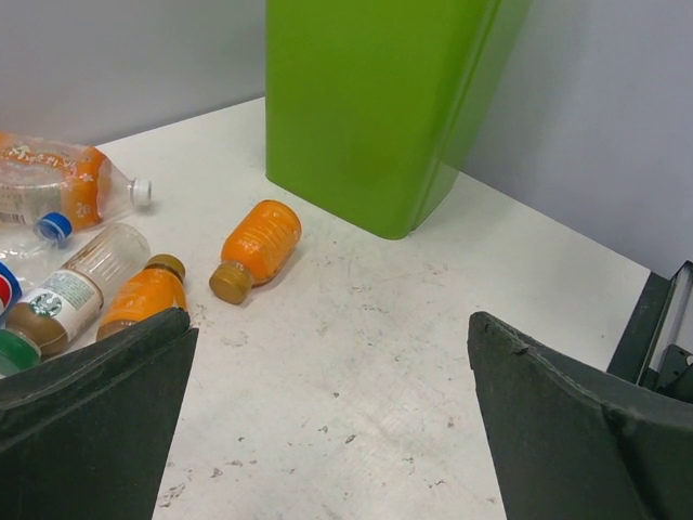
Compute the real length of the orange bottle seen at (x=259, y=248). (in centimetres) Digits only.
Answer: 12.4
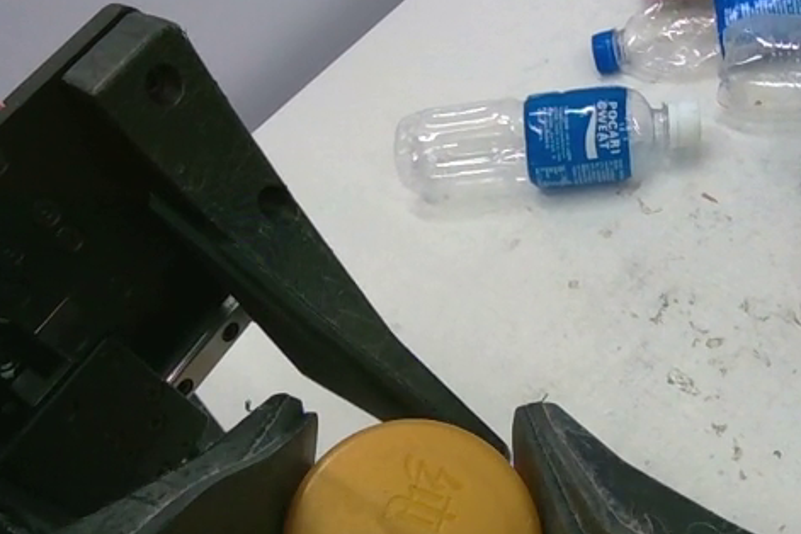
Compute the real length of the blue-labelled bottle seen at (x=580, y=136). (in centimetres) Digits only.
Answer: 22.0
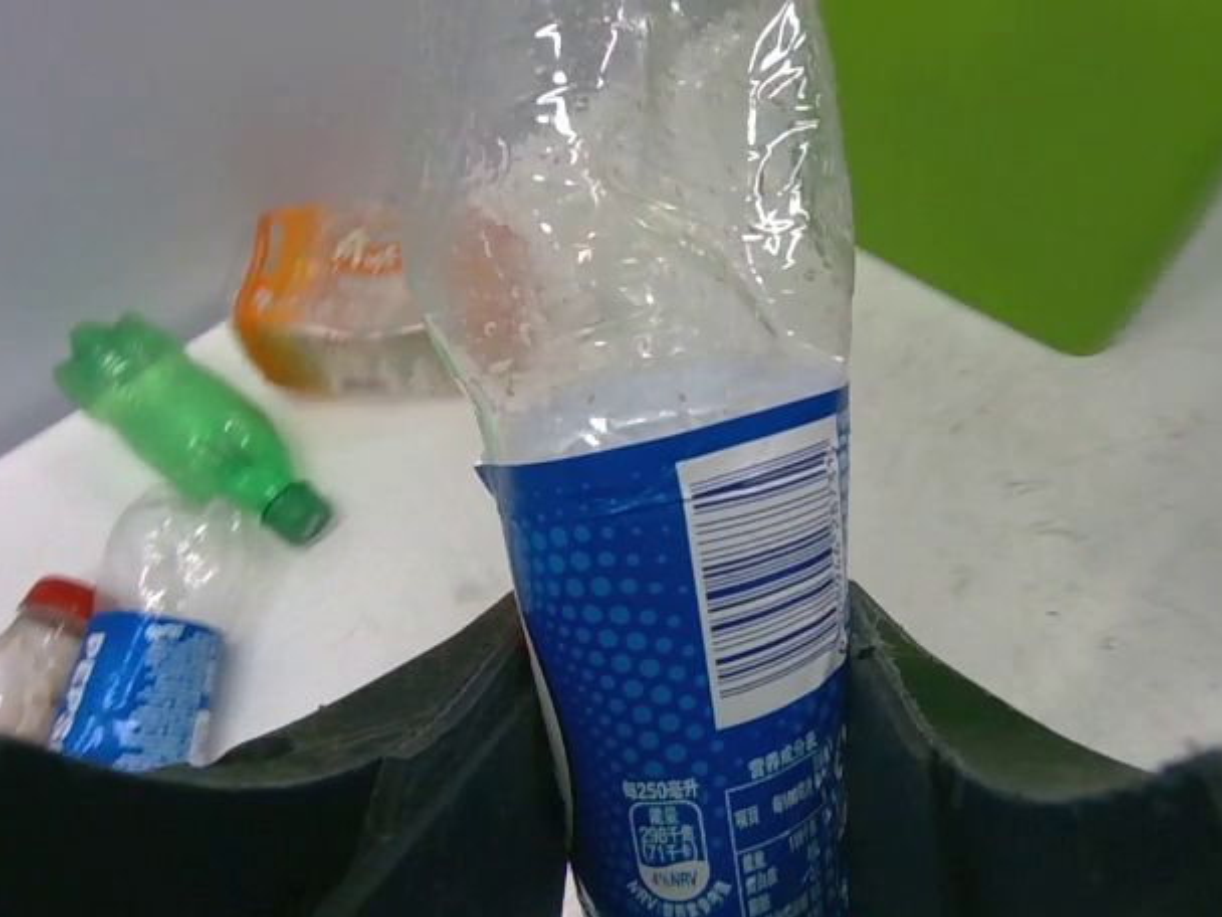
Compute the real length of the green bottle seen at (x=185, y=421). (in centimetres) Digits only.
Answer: 16.6
